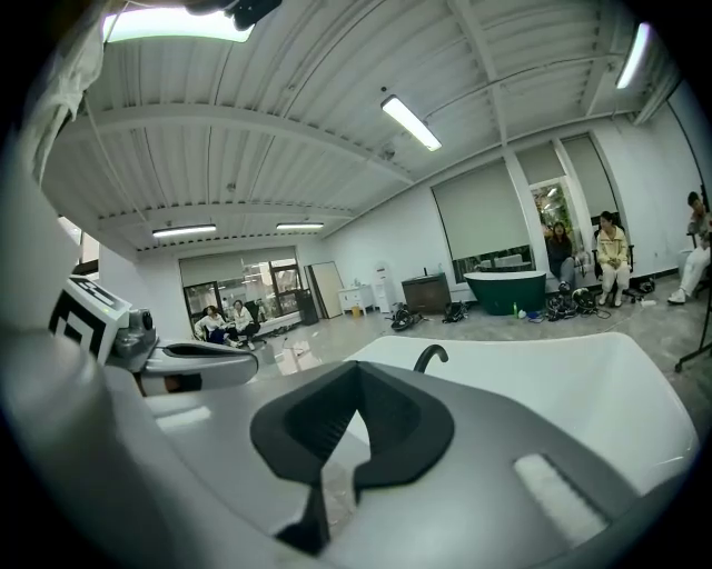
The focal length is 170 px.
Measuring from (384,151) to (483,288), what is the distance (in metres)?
2.344

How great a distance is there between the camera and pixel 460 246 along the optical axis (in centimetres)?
294.3

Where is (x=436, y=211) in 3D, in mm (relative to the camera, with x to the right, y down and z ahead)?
(1539, -1391, 3035)

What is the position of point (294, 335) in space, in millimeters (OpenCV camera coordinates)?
(-1621, 1340, 3942)

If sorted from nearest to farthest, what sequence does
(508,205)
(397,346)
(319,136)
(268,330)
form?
1. (397,346)
2. (319,136)
3. (508,205)
4. (268,330)

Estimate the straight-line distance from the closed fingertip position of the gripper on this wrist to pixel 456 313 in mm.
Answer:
2835

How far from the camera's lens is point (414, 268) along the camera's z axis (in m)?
3.599

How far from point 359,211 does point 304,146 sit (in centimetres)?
242.1

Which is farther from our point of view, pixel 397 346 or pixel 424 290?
pixel 424 290

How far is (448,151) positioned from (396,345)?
323.2 centimetres

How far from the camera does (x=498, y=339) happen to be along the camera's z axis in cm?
149.6

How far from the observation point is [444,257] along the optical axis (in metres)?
3.121

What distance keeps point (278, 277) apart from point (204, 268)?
2.259 metres

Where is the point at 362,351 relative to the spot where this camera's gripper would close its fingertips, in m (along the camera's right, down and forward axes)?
(0.026, 0.412, 0.956)

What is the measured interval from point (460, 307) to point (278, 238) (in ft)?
16.706

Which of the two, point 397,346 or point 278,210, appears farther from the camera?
point 278,210

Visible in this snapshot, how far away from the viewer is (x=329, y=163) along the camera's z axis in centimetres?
223.4

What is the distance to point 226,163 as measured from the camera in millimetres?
1529

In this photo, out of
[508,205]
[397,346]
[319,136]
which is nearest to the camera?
[397,346]

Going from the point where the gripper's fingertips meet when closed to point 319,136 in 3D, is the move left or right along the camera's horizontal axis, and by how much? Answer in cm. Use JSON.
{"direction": "left", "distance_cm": 43.9}

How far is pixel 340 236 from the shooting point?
4.974 meters

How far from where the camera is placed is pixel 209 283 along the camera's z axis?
390.2 centimetres

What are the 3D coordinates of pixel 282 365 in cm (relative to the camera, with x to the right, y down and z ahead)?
(-120.6, 130.9, 233.8)

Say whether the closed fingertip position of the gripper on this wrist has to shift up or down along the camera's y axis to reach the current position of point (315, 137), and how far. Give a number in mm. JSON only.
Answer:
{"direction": "up", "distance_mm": 1649}

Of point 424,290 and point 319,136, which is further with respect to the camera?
point 424,290

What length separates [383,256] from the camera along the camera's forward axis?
4.083m

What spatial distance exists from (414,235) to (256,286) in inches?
181.24
